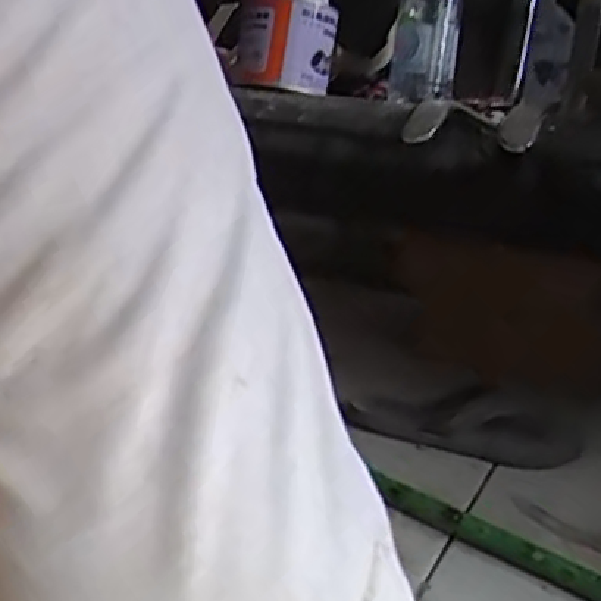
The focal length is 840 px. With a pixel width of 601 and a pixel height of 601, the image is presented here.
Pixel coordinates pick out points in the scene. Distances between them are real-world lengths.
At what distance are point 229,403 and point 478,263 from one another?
1.098 metres

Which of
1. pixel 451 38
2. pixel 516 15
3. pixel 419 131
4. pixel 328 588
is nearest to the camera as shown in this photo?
pixel 328 588

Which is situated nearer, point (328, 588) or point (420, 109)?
point (328, 588)

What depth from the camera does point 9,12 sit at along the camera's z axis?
0.151 metres

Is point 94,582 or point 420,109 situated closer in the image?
point 94,582

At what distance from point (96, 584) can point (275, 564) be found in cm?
3.5

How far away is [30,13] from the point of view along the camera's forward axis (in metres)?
0.152

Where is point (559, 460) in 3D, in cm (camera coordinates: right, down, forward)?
(26.7, 16.5, 89.4)

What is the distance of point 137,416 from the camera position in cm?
16.6

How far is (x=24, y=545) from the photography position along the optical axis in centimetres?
16.8

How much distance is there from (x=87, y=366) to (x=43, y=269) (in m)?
0.021

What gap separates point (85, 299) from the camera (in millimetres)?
163

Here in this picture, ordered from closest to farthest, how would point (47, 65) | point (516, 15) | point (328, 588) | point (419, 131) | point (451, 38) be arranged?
point (47, 65) < point (328, 588) < point (419, 131) < point (451, 38) < point (516, 15)

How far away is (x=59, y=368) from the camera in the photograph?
0.538ft

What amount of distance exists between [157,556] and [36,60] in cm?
9.7

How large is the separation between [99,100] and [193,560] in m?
0.091

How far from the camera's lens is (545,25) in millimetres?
1624

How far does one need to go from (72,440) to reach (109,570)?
26mm

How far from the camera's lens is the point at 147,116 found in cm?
16.5

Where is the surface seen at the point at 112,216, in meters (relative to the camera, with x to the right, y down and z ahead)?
(-0.037, -0.016, 0.163)

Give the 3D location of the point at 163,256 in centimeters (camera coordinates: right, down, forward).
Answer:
(-2.8, -0.9, 17.0)

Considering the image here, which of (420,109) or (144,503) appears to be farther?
(420,109)

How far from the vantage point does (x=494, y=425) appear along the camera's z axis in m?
0.981
